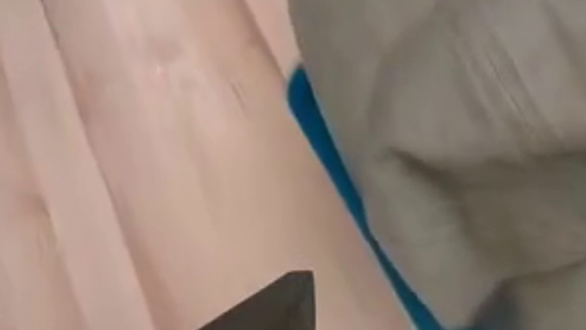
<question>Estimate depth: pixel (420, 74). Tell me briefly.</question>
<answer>It's roughly 23.3 centimeters from the lens.</answer>
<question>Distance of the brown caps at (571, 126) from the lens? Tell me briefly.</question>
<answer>Around 19.9 centimeters.</answer>
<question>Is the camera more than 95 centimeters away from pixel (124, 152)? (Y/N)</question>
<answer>N.</answer>
